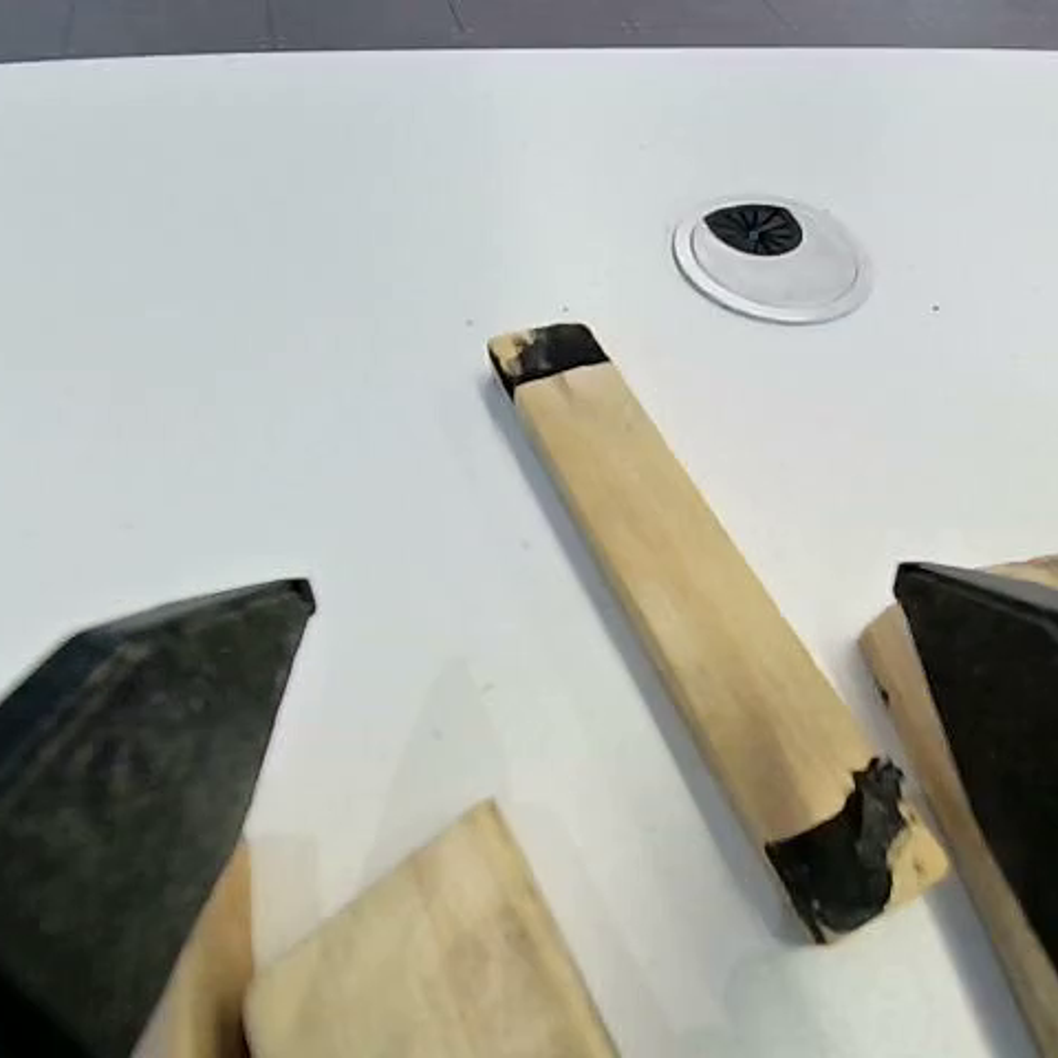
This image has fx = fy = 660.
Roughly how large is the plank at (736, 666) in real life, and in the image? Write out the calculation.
Actual span ≈ 15.8 cm
Edge pixels: (527, 333), (887, 905)
Span in pixels = √((887 − 527)² + (905 − 333)²) = 676 px
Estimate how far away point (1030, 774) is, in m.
0.069
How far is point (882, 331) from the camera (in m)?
0.220
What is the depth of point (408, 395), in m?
0.188
